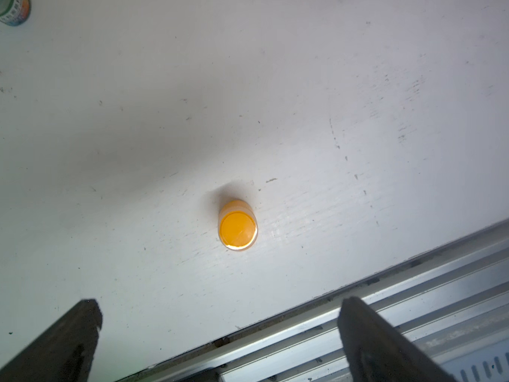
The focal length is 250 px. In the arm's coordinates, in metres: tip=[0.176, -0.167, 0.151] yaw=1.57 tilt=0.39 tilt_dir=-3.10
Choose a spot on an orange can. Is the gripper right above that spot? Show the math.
Orange can: pixel (236, 225)
Spot straight below the gripper: (223, 222)
Gap right in the picture ≈ 0.011 m
Gap up in the picture ≈ -0.002 m
Picture right, in the arm's axes = (cos(yaw), sin(yaw)) = (cos(1.57), sin(1.57)) = (0.001, 1.000)
Picture up, in the arm's axes = (-sin(yaw), cos(yaw)) = (-1.000, 0.001)
Move = gap right × picture right + gap up × picture up = 0.011 × (0.001, 1.000) + (-0.002) × (-1.000, 0.001) = (0.002, 0.011) m
Goal = tip + move = (0.176, -0.167) + (0.002, 0.011) = (0.178, -0.156) m
Distance to move = √(0.002² + 0.011²) = 0.011 m
Lined up (within 0.02 m)? 0.011 < 0.02, so yes
